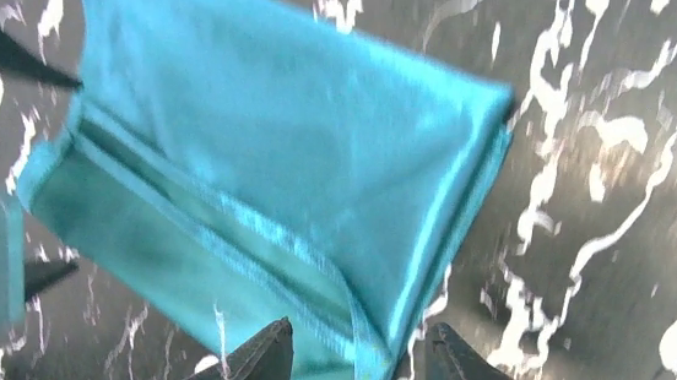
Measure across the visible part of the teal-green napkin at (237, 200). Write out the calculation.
Physical span ~ 16.9 cm
Edge pixels: (188, 333), (308, 15)
Span in the image = sqrt((308 - 188)**2 + (333 - 15)**2) = 340 px
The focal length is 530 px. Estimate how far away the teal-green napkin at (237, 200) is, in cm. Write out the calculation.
Distance = focal length * physical span / span in the image = 530 * 16.9 / 340 = 26.3 cm
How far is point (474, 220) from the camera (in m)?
0.222
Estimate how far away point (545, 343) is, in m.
0.215
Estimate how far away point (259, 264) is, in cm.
26.6
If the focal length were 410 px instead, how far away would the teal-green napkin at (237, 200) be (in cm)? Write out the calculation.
Distance = focal length * physical span / span in the image = 410 * 16.9 / 340 = 20.4 cm
